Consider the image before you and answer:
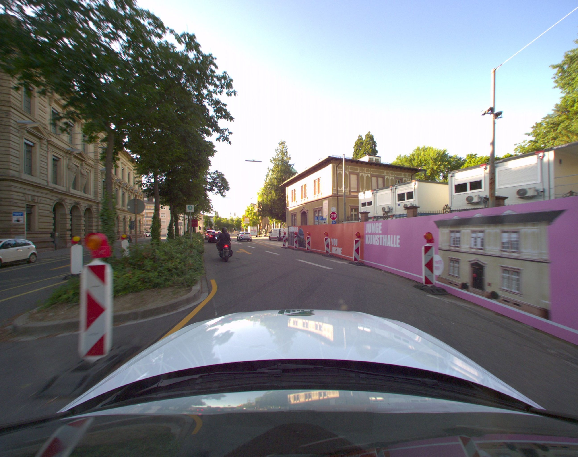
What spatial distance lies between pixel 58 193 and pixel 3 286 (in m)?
21.2

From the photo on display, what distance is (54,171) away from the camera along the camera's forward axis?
21987 mm

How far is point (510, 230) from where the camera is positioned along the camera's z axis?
378 cm

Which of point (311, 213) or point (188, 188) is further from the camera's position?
point (311, 213)

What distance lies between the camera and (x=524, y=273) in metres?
3.54

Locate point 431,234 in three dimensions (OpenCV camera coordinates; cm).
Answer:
(382, 20, 596)

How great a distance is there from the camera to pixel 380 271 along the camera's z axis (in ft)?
26.8

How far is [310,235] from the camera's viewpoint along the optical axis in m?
16.3

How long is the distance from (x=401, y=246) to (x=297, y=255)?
680cm

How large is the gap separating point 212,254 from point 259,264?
206 inches

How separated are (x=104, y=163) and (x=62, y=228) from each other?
25.4 metres

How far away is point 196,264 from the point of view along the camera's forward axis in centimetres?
694

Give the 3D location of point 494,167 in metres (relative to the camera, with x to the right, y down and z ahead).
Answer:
(11.22, -3.30, 12.04)

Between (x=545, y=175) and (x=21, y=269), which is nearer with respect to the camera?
(x=21, y=269)

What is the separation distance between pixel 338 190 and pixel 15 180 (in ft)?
94.6

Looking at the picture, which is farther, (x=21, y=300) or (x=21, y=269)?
(x=21, y=269)

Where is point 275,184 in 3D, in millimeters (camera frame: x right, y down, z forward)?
(-3584, -8299, 43079)

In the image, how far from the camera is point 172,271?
6053 mm

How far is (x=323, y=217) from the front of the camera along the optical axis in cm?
2890

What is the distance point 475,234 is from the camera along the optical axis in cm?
456

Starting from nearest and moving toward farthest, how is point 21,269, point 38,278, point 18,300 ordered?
1. point 18,300
2. point 38,278
3. point 21,269

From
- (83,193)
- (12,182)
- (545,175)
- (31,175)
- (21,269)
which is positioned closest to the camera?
(21,269)

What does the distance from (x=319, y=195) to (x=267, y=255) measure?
19.0 m
